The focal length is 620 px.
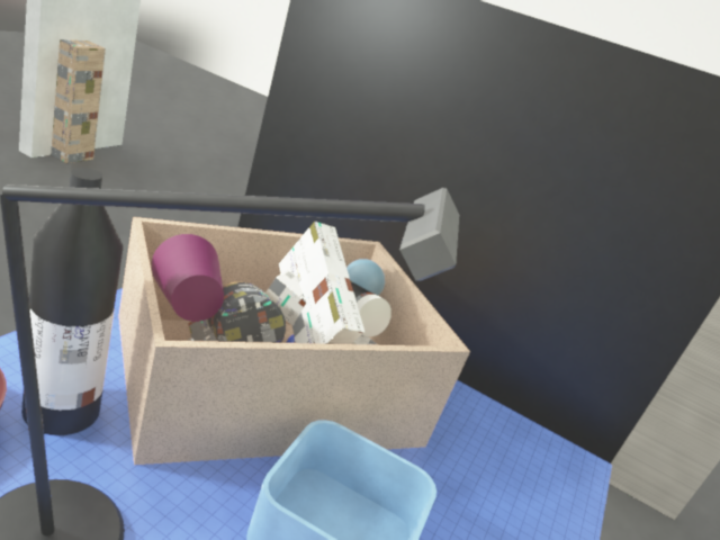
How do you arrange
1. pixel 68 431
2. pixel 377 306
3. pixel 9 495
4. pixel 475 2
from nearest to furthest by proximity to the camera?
pixel 9 495, pixel 68 431, pixel 377 306, pixel 475 2

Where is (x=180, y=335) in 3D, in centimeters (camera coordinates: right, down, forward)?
(-27.5, 10.0, 92.9)

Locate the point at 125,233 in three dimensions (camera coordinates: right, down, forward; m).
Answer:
(-1.034, -0.161, 2.667)

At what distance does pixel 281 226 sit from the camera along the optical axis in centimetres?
121.5

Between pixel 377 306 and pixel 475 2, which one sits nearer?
pixel 377 306

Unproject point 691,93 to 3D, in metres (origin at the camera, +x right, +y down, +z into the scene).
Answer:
(0.449, -0.239, 0.860)

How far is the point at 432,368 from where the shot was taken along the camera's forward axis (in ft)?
2.63

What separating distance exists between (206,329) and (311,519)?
31.7cm

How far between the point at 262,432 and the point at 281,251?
1.041 feet

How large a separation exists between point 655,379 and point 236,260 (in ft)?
2.23

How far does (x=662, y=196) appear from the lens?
2.986 ft

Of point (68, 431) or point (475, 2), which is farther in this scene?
point (475, 2)

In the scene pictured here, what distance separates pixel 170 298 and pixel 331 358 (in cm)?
20.2

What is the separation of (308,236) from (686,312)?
57.2cm

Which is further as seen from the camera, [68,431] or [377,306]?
[377,306]

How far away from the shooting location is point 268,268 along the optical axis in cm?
97.5

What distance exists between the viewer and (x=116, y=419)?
0.75 m

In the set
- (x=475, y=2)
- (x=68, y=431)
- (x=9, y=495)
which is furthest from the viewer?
(x=475, y=2)

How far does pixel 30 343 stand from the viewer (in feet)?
1.60

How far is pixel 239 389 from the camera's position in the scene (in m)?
0.70

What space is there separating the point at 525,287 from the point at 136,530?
692 millimetres

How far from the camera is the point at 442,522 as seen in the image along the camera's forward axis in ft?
2.52

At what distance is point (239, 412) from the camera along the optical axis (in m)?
0.71
